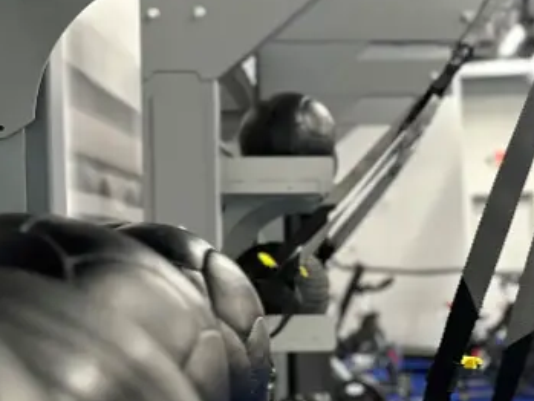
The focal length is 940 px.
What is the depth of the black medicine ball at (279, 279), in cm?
216.6
